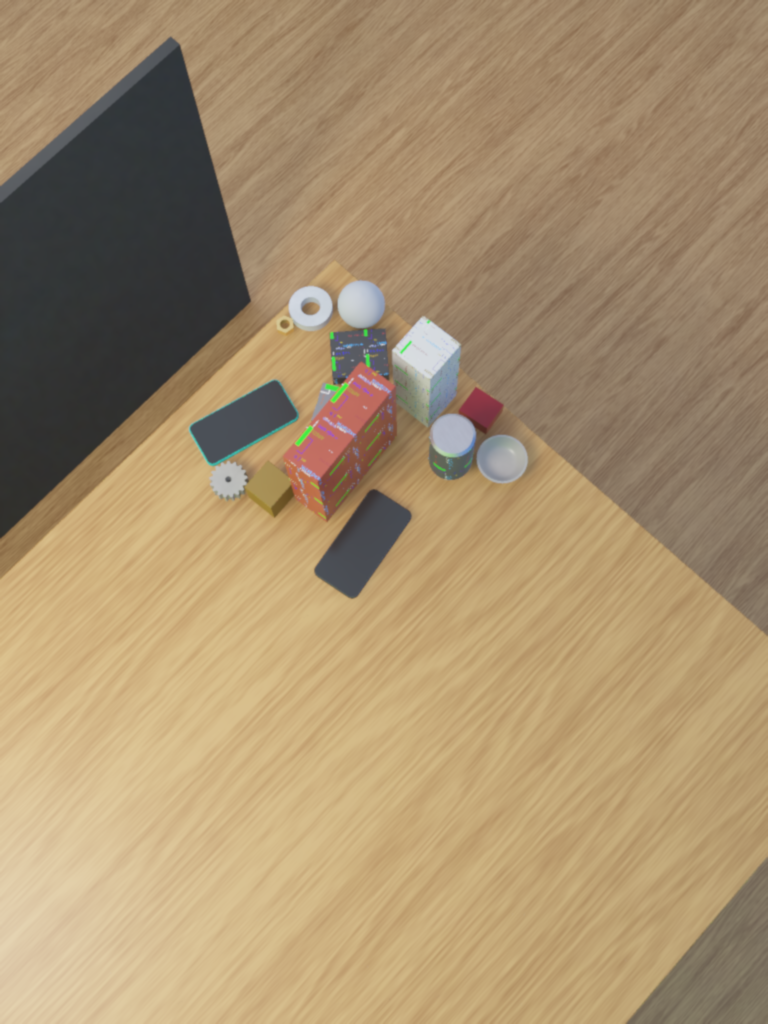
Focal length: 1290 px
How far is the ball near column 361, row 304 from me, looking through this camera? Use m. 1.97 meters
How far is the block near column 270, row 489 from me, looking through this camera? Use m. 1.90 meters
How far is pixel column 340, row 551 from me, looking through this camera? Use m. 1.93 meters
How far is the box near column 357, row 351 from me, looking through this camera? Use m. 1.99 meters
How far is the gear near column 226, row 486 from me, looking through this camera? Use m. 1.94 meters
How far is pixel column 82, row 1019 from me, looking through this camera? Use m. 1.76 meters
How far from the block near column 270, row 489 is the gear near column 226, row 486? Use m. 0.08 meters
